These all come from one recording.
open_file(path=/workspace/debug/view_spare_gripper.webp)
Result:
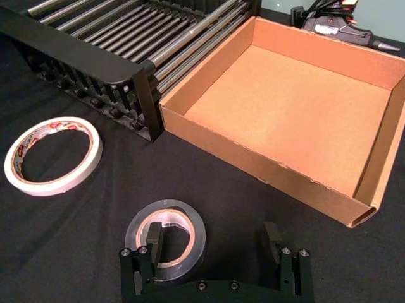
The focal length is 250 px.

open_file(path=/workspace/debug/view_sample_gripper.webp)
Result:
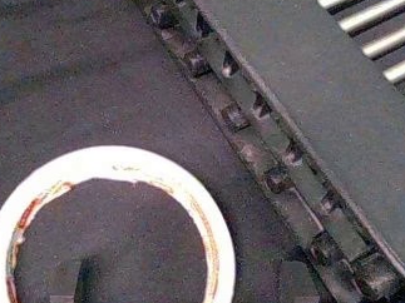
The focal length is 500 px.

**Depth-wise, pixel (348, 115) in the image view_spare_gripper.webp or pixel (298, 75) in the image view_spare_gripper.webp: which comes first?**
pixel (348, 115) in the image view_spare_gripper.webp

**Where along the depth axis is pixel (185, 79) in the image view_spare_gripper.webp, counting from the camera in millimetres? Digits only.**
259

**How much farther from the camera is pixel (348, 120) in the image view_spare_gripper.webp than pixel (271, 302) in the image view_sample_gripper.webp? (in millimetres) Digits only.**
84

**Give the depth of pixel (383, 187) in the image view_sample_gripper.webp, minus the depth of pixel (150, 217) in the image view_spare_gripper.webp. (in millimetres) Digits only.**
-86

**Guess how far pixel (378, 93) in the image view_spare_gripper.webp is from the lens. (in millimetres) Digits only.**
296

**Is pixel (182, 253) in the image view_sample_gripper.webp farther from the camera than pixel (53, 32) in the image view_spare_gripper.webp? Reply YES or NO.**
NO

